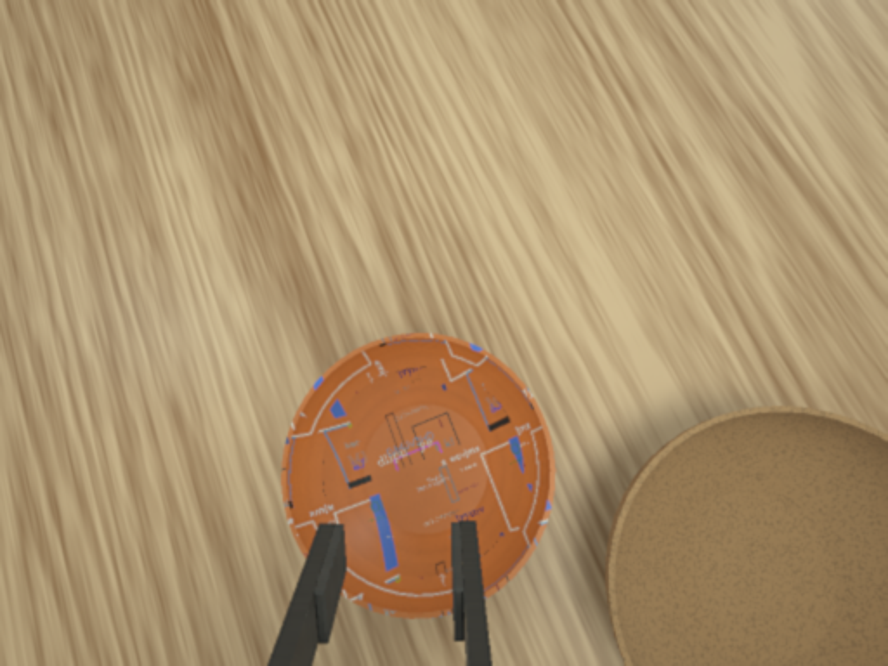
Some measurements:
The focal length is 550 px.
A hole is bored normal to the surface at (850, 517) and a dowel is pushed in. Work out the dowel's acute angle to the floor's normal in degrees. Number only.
34
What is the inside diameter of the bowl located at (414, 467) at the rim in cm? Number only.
9
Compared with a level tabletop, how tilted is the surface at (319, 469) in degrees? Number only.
48
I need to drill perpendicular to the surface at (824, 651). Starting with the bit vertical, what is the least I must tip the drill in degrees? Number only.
28
